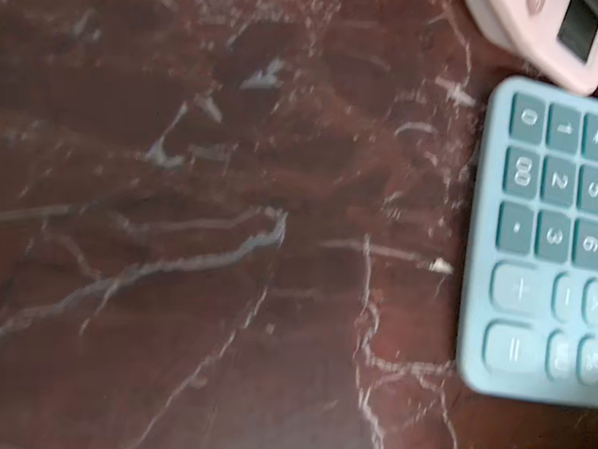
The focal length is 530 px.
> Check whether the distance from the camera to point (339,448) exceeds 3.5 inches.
yes
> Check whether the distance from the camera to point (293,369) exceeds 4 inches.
yes
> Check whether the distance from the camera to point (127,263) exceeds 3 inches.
yes
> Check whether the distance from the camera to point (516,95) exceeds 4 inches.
yes
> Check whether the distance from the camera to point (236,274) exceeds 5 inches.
yes
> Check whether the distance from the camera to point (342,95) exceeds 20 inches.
no
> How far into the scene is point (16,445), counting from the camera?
6.9 inches
